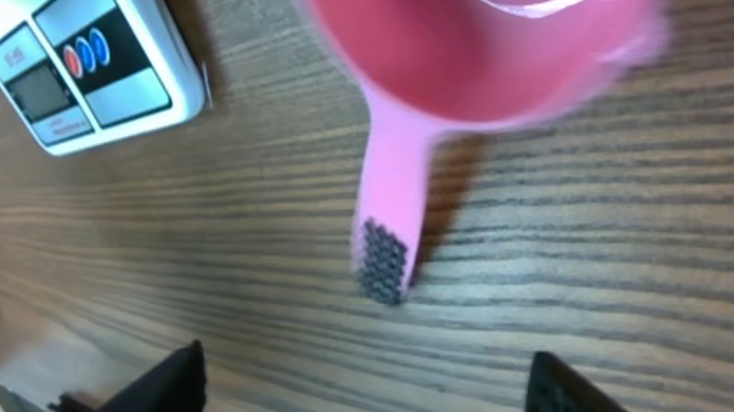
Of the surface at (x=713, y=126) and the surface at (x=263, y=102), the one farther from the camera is the surface at (x=263, y=102).
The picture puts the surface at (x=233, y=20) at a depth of 192 millimeters.
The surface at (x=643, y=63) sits 120 millimeters from the camera.
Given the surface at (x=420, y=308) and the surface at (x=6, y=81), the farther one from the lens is the surface at (x=6, y=81).
